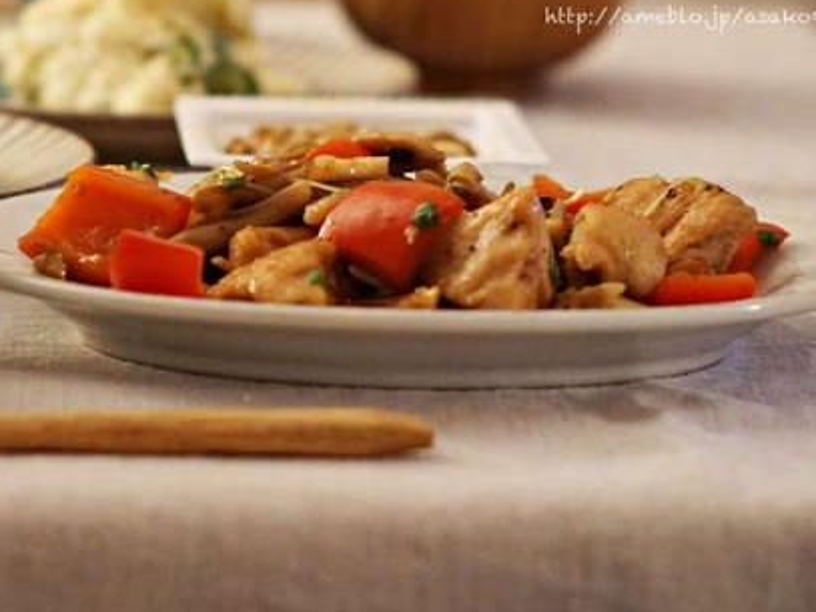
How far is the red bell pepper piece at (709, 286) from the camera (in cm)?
90.3
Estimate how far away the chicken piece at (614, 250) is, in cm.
90.0
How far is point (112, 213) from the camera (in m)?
0.91
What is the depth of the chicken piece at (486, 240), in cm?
89.0
